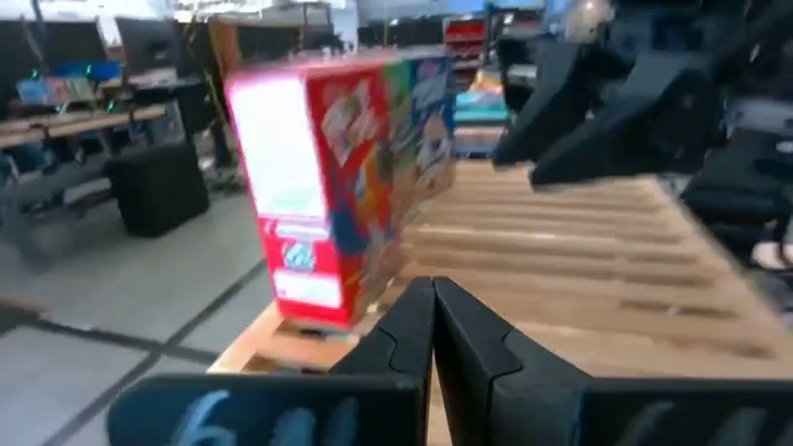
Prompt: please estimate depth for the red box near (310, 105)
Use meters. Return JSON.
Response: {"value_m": 0.159}

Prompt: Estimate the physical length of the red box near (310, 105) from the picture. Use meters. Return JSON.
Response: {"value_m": 0.122}

